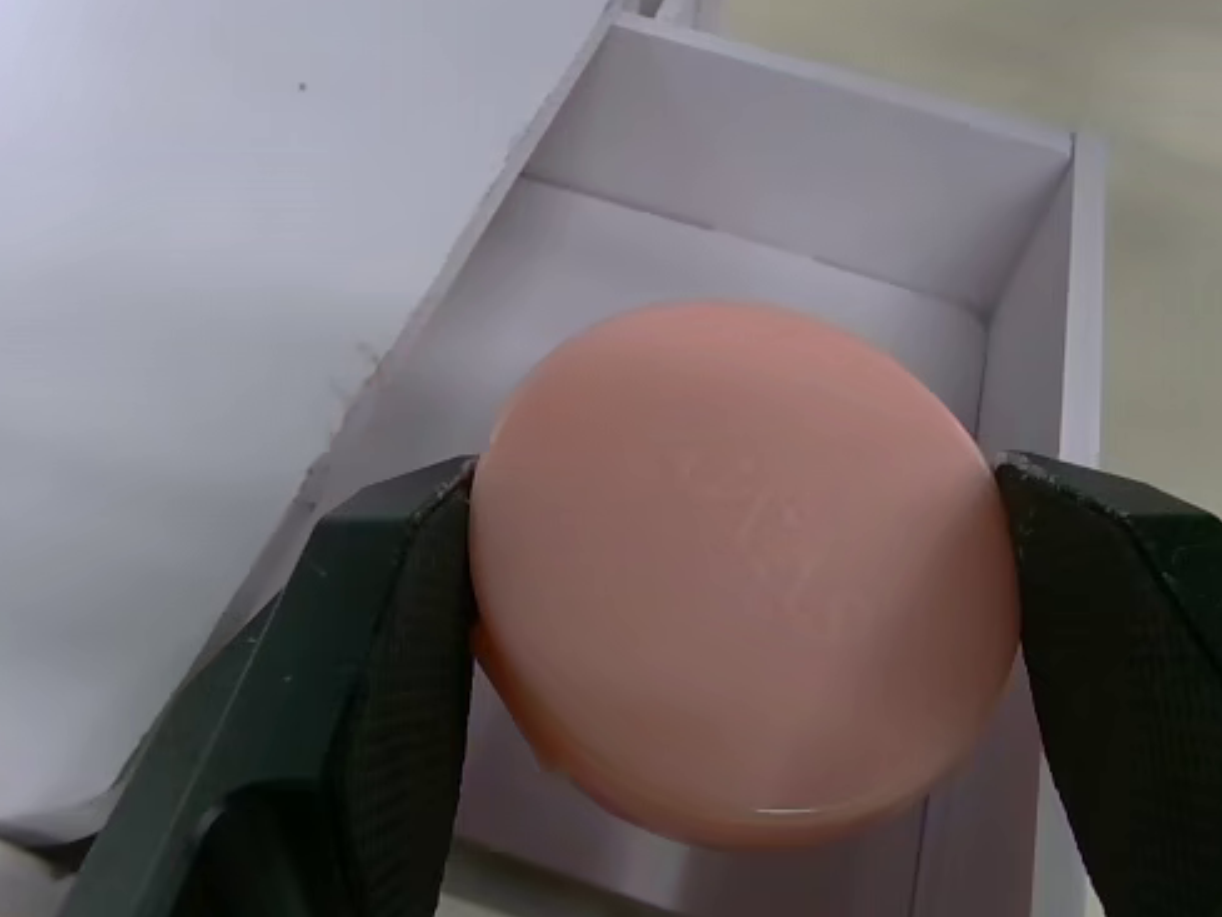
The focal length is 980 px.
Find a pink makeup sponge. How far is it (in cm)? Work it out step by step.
Position in the image: (745, 573)
Edge pixels: (727, 306), (761, 845)
Span in the image = √((761 − 727)² + (845 − 306)²) = 540 px
Actual span ≈ 5.4 cm
Depth = focal length × actual span ÷ span in the image = 980 × 5.4 ÷ 540 = 9.8 cm
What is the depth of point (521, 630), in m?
0.09
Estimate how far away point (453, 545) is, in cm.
8.7
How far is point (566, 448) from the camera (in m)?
0.10
